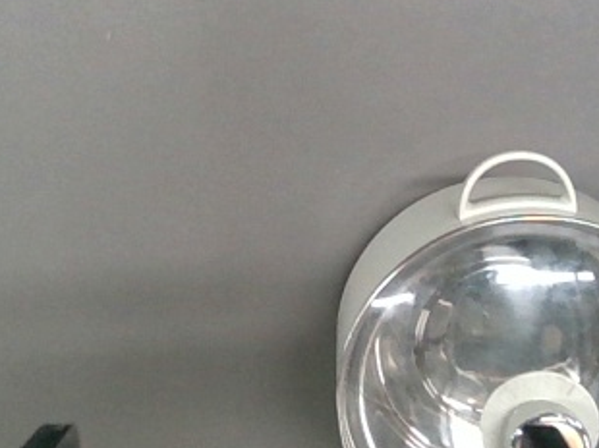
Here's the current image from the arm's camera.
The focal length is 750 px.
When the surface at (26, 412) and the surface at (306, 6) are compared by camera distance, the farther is the surface at (26, 412).
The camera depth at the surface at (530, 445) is 14.0 centimetres.
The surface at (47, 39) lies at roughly 56.6 centimetres from the camera.
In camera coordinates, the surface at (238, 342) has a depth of 60.9 centimetres.
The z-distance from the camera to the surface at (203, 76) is 56.2 centimetres.
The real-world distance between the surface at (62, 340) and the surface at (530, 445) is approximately 53.8 centimetres.
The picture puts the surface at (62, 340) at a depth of 62.1 centimetres.
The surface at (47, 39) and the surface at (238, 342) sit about 27.7 centimetres from each other.
